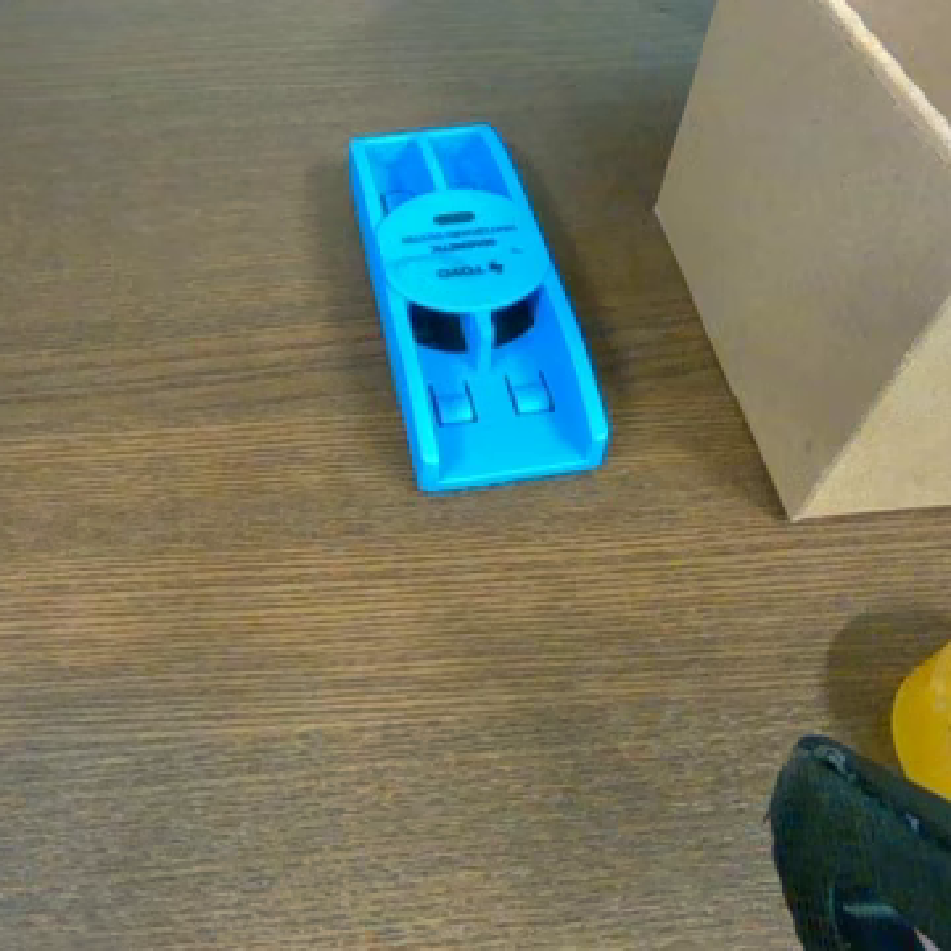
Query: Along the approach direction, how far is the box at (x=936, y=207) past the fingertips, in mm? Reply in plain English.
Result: Along the tool axis, the box at (x=936, y=207) sits beyond the tool tip by 101 millimeters.
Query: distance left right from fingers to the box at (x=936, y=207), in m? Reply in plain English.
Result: The lateral move that lines the hand up with the box at (x=936, y=207) is 0.11 meters to the right.
